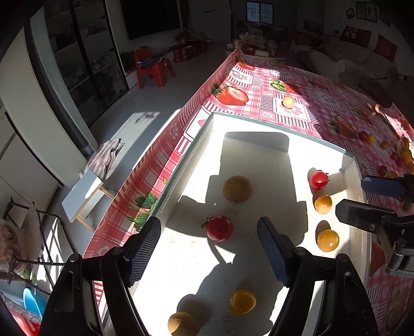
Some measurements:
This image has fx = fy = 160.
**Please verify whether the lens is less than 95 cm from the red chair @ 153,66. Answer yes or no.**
No

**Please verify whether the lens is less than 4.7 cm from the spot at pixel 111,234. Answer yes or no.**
No

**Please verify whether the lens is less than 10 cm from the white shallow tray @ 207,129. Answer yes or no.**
No

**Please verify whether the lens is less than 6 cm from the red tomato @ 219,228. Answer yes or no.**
No

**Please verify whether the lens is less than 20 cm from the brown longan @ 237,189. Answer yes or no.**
Yes

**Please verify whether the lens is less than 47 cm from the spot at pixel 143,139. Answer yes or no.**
No

